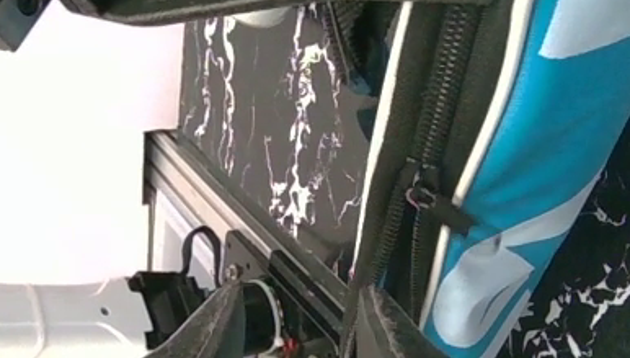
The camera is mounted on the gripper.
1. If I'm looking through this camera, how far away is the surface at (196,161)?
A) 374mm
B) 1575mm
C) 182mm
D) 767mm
D
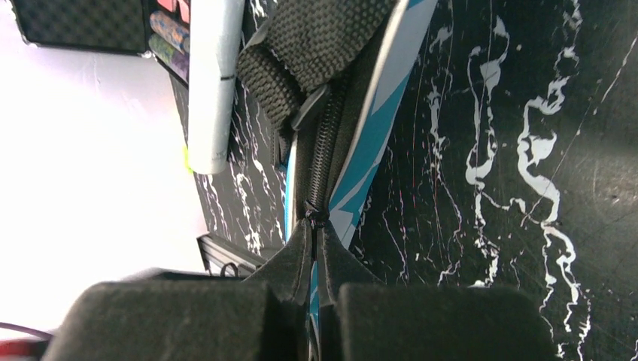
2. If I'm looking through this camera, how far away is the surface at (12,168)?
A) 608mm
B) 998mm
A
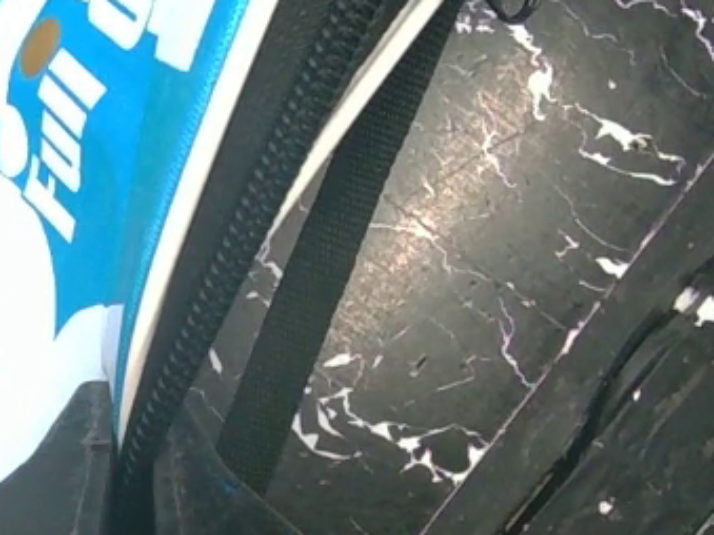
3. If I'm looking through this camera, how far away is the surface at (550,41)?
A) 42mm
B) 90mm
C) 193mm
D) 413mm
D
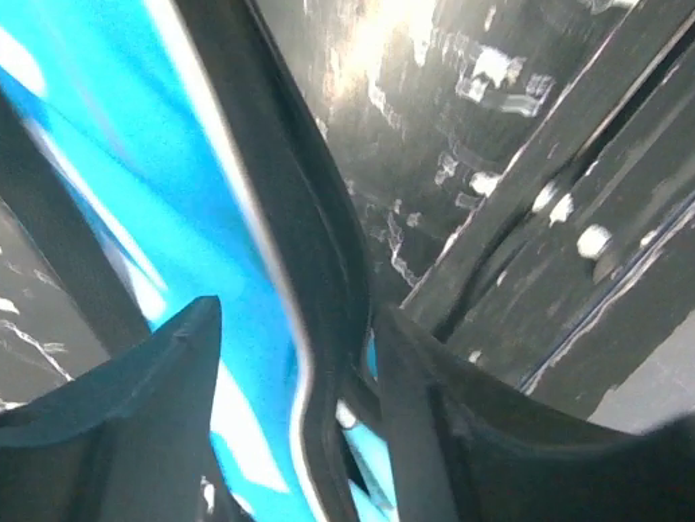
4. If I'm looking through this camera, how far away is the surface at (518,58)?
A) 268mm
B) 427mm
A
